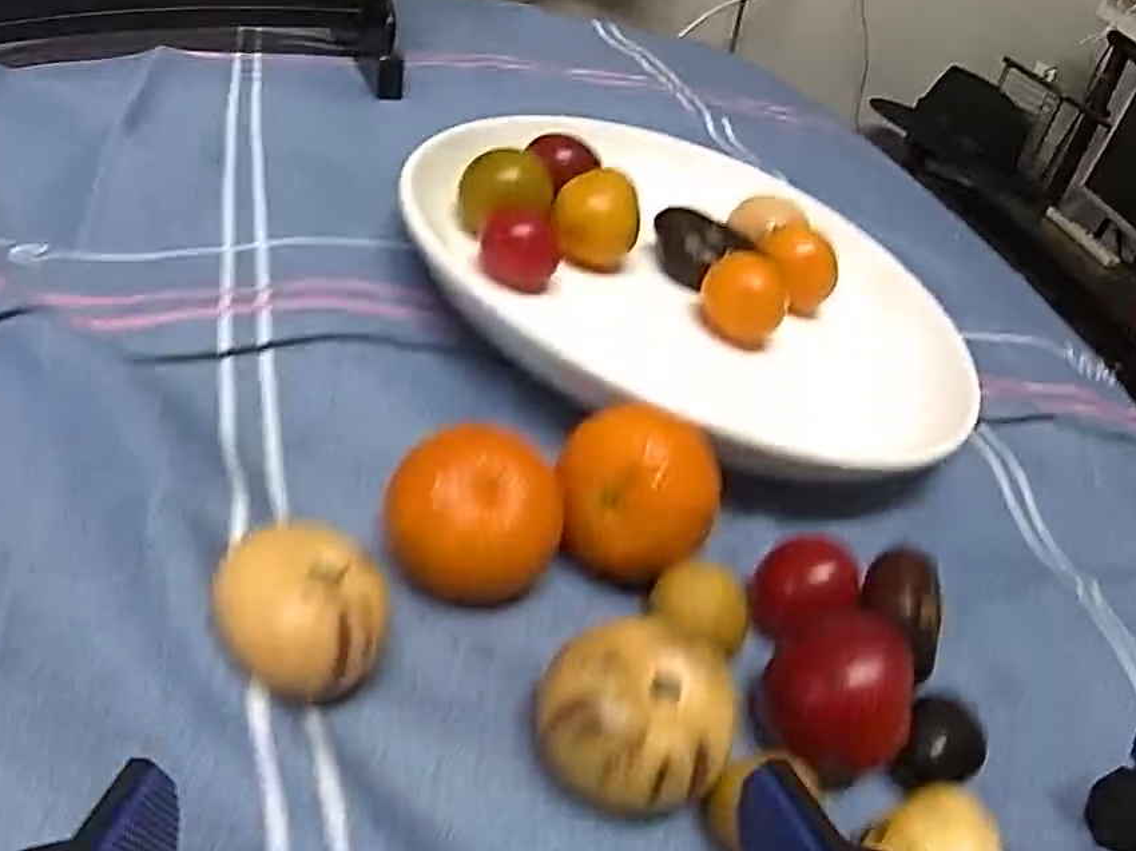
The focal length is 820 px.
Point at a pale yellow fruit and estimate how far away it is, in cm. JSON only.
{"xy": [294, 597], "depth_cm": 16.8}
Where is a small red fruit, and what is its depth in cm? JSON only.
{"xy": [517, 249], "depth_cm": 28.9}
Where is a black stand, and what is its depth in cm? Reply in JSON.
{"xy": [294, 12], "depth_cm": 45.4}
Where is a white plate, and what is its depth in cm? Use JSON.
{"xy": [866, 386], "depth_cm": 31.9}
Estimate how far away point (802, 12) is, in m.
1.06
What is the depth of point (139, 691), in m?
0.17
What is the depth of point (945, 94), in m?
1.01
